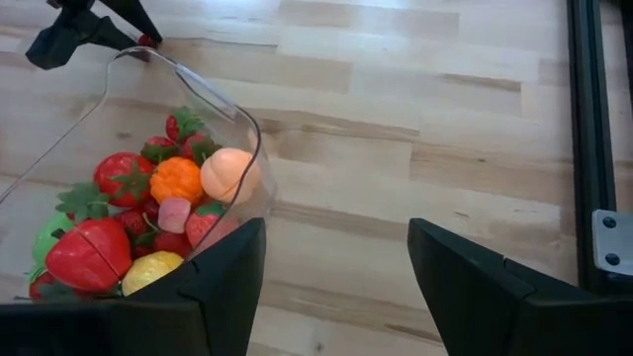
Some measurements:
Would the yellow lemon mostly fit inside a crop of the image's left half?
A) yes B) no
A
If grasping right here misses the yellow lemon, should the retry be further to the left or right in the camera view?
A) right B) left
B
